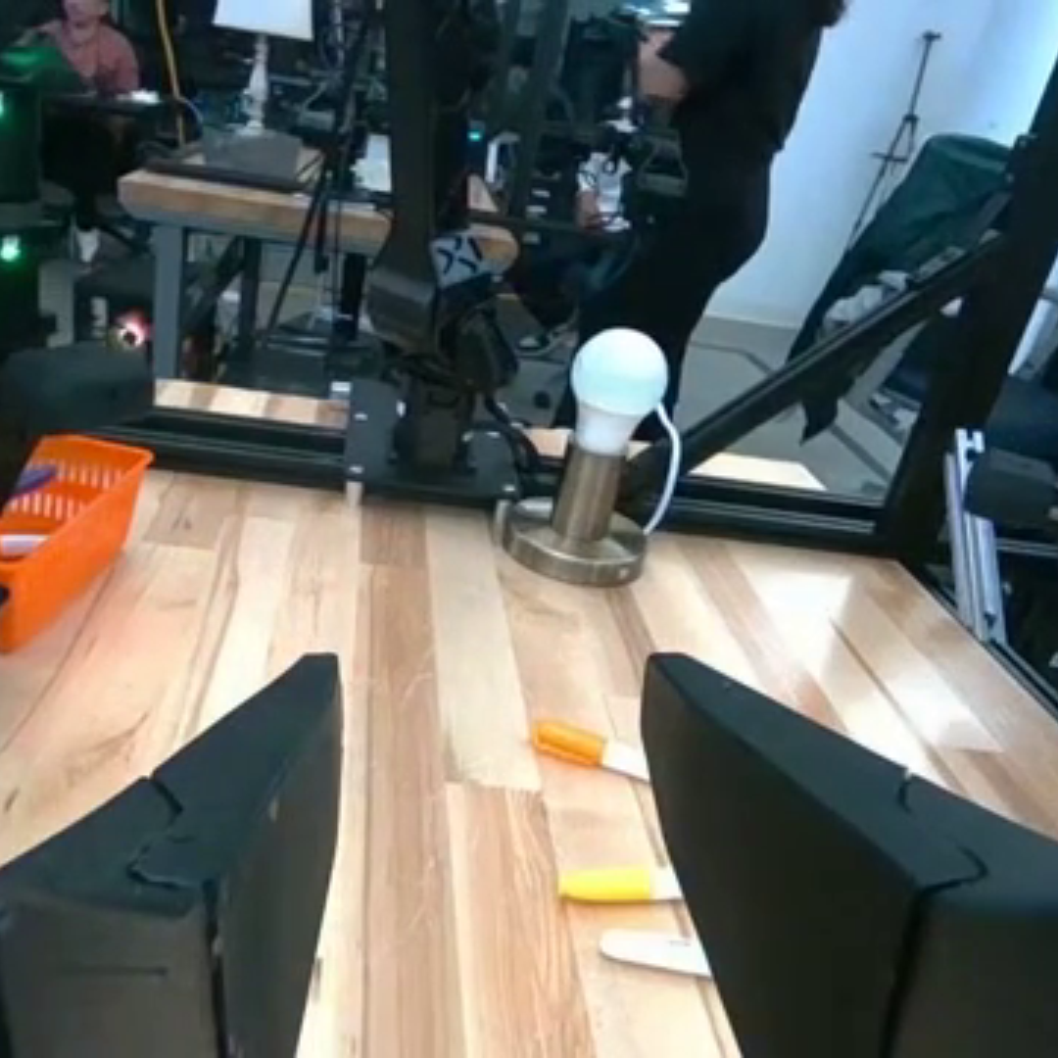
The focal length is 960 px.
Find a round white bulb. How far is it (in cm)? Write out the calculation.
Pixel: (621, 368)
Endpoints: (620, 330), (620, 454)
Span in the image = 454 - 330 = 124 px
True span ≈ 7.6 cm
Distance = focal length × true span / span in the image = 960 × 7.6 / 124 = 58.8 cm
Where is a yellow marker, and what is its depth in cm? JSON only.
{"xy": [615, 883], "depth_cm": 37.4}
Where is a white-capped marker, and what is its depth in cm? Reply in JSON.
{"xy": [665, 953], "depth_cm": 35.0}
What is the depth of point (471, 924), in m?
0.353
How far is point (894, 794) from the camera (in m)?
0.071
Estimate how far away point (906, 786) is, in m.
0.073
